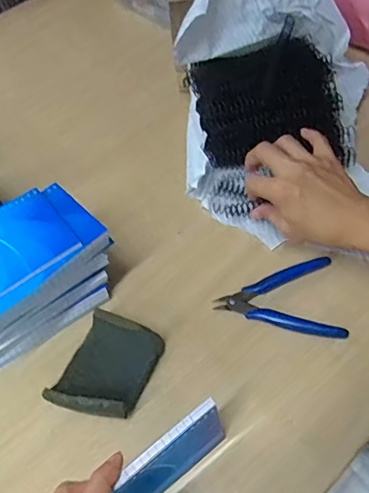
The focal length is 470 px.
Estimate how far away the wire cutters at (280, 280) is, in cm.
44.6
